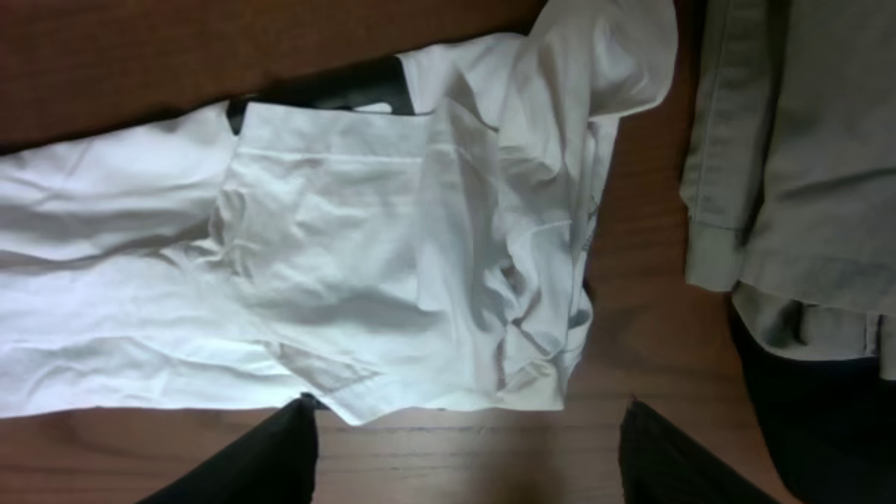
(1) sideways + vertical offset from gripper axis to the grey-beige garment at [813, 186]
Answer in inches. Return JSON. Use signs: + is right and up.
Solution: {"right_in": 5.2, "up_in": 0.9}
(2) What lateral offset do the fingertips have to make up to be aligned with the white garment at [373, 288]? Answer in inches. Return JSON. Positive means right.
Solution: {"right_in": -1.8}
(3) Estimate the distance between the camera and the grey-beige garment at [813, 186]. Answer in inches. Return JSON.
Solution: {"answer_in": 7.2}
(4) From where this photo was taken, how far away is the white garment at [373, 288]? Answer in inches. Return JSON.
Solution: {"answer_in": 9.0}
